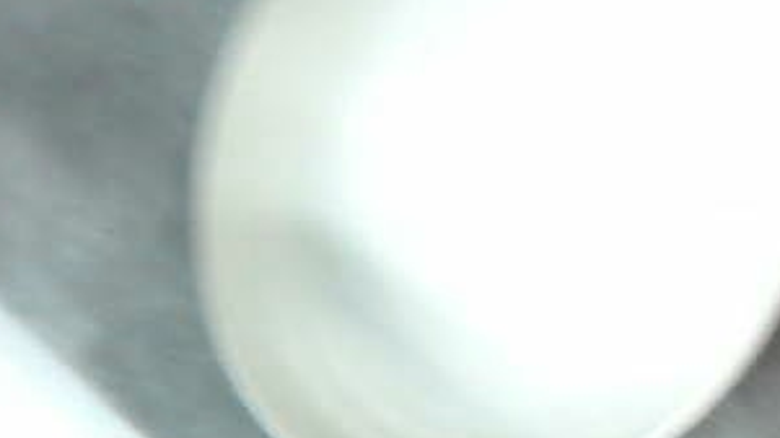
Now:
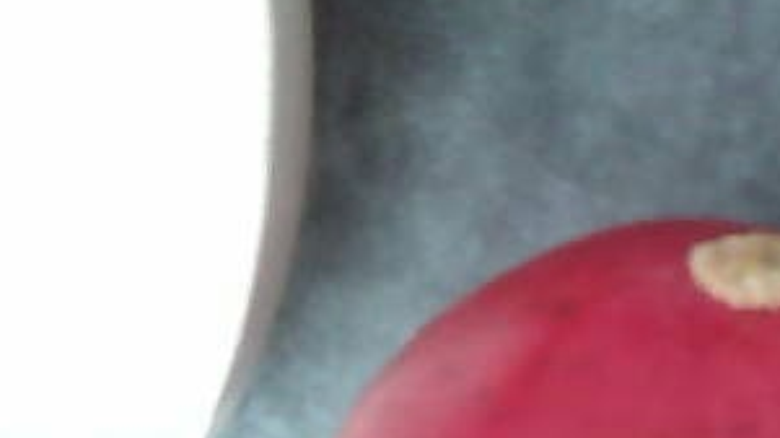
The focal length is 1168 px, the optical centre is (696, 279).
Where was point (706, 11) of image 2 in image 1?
out of view
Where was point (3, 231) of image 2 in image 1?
[588, 288]
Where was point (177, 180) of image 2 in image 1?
[709, 258]
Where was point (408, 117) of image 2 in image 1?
out of view
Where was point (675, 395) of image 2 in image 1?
out of view
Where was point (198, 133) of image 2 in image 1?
[729, 233]
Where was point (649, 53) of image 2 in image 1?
out of view
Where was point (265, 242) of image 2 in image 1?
out of view
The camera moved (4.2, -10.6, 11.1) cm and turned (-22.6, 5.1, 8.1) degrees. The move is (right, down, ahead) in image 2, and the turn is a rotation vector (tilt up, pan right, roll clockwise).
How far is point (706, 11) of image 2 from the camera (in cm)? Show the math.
Same point in image 1: out of view, so can't triangulate
Estimated depth ≈ 14.1 cm
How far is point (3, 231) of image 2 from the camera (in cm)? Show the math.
Same point in image 1: (588, 288)
Lens distortion: small
Corrected for the turn = (588, 288) rotated by (22.6, -5.1, -8.1) degrees = (436, -173)
Disparity in x = 436 - 3 = 433 px
Pixels from centre = 436 - 696 = -260 px
Depth = (focal length * move right - pixels from centre * move ahead) / disparity = (1168 * 4.2 - (-260) * 11.1) / 433 = (4905.6 - (-2886)) / 433 = 7791.6 / 433 = 18.0 cm
